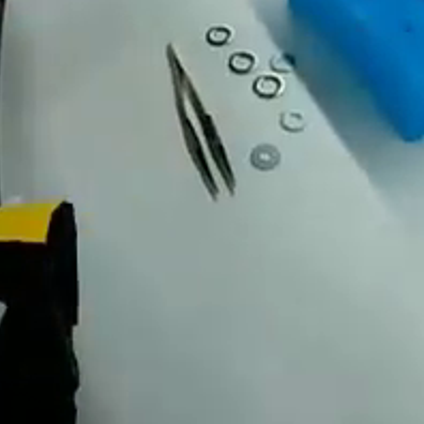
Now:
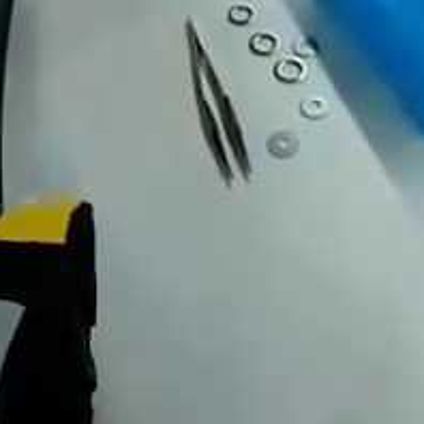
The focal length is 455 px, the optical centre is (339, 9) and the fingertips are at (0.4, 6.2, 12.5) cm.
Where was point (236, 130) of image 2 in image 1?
[219, 146]
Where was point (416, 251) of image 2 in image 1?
[401, 252]
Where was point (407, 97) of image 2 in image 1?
[384, 104]
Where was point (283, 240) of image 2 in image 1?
[270, 248]
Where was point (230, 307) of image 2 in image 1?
[220, 314]
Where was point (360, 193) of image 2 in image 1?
[344, 199]
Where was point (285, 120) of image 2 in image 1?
[267, 134]
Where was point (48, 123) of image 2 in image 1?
[40, 157]
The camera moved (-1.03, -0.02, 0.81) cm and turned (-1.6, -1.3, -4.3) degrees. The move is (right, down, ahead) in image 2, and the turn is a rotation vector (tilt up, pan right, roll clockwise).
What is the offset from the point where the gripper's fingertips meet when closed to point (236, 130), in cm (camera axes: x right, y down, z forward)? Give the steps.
Match in image 1: (219, 146)
Lens distortion: too large to triangulate
Depth: about 23.0 cm
Right of the camera: about -5.4 cm
Down from the camera: about 6.4 cm
Offset = (right, down, depth) - fingertips = (-5.4, 6.4, 23.0) - (0.4, 6.2, 12.5) = (-5.8, 0.2, 10.5) cm
Between the fingers? no
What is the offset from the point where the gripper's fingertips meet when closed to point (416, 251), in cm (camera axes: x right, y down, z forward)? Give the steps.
Match in image 1: (401, 252)
Lens distortion: too large to triangulate
Depth: about 18.6 cm
Right of the camera: about 3.6 cm
Down from the camera: about 11.2 cm
Offset = (right, down, depth) - fingertips = (3.6, 11.2, 18.6) - (0.4, 6.2, 12.5) = (3.2, 5.0, 6.1) cm
Between the fingers? no
